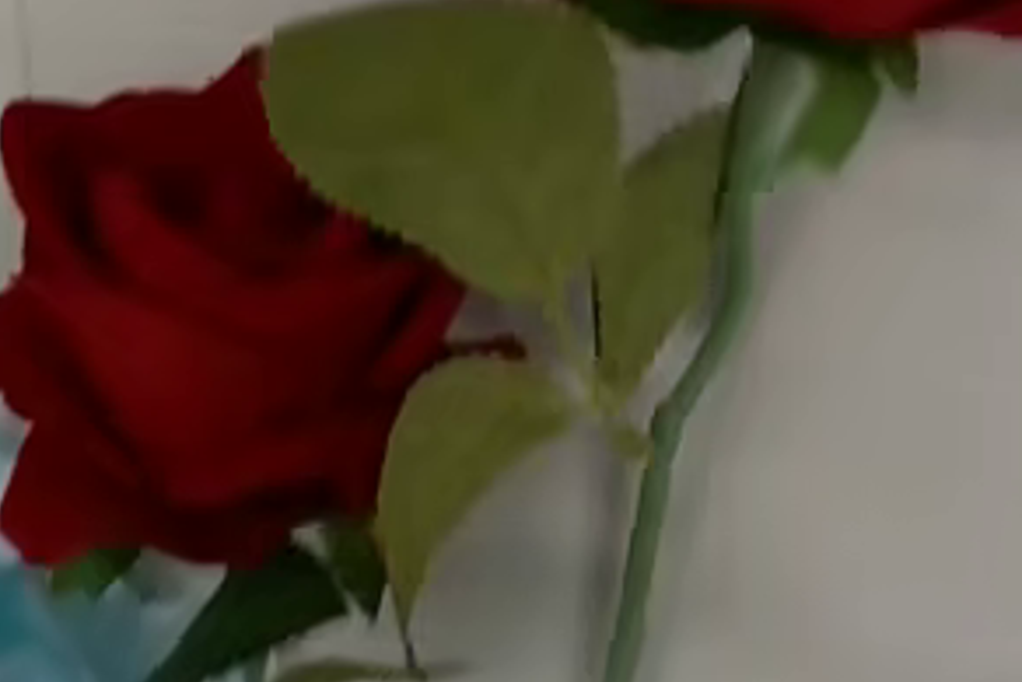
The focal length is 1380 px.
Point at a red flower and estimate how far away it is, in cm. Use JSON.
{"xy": [173, 327], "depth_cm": 19.3}
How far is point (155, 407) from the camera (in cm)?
19.9
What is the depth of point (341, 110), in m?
0.17
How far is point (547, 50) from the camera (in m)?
0.17
